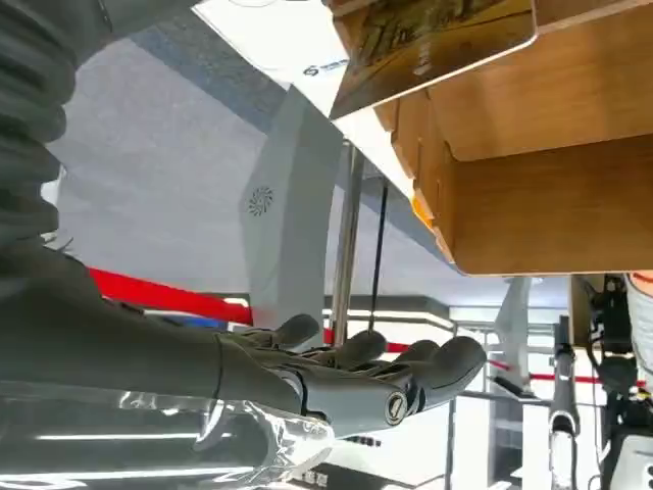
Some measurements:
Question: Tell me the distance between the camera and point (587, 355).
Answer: 188.9 cm.

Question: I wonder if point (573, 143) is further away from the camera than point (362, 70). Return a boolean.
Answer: True

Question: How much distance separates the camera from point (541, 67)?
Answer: 17.8 cm.

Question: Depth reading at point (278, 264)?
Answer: 116.7 cm.

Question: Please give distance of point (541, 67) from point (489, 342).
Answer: 683.0 cm.

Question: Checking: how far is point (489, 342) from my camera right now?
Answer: 641.3 cm.

